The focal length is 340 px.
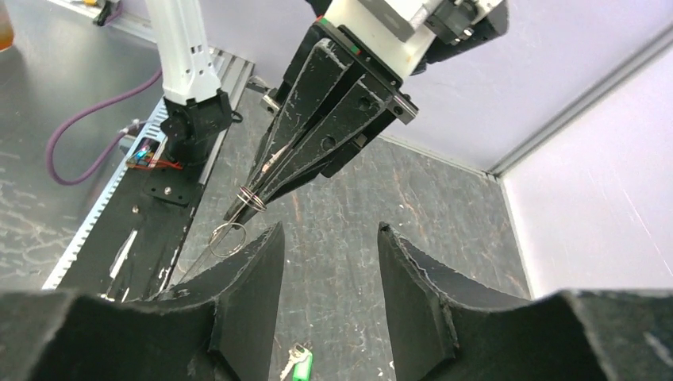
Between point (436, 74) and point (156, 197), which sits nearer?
point (156, 197)

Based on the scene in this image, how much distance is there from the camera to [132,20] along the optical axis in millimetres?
708

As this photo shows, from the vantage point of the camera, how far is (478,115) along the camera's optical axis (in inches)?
33.49

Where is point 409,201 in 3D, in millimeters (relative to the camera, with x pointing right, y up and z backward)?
(163, -21, -747)

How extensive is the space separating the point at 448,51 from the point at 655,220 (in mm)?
622

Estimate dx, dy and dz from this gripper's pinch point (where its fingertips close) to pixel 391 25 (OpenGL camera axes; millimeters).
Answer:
(31, 102, -25)

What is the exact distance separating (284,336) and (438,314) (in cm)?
47.4

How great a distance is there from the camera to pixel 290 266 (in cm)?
55.3

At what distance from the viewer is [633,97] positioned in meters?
0.689

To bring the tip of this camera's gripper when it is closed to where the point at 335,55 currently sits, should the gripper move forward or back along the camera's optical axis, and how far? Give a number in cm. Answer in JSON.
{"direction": "forward", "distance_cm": 3.1}

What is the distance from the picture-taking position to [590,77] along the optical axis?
2.414ft

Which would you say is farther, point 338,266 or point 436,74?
point 436,74

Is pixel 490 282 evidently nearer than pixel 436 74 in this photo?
Yes

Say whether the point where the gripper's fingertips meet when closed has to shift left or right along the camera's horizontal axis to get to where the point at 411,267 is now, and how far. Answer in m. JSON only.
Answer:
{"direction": "right", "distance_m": 0.023}

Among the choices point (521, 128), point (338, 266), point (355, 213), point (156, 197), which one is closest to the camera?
point (156, 197)

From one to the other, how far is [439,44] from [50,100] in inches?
24.05

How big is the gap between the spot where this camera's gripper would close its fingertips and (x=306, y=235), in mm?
454

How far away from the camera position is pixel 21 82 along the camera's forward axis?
21.22 inches

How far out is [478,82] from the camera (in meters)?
0.776

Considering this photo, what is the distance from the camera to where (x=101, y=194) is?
0.495m

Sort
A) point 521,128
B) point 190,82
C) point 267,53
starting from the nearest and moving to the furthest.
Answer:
1. point 190,82
2. point 267,53
3. point 521,128

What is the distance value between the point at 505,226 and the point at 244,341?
34.41 inches

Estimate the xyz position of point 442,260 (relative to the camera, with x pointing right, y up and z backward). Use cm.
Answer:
(21.7, -13.9, -69.0)

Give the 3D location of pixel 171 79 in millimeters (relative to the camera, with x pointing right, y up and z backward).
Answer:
(-211, 145, -442)

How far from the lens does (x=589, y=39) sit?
674 mm

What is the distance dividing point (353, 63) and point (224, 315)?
0.155 metres
